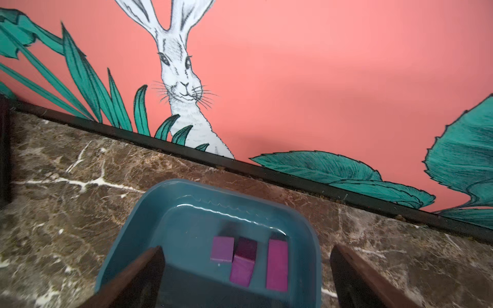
Hey, can you tell me if the purple brick at x=276, y=284 is narrower than 10 mm?
[A] No
[B] Yes
A
Is the width of the small purple cube at x=223, y=243 greater than 40 mm?
[A] No
[B] Yes
A
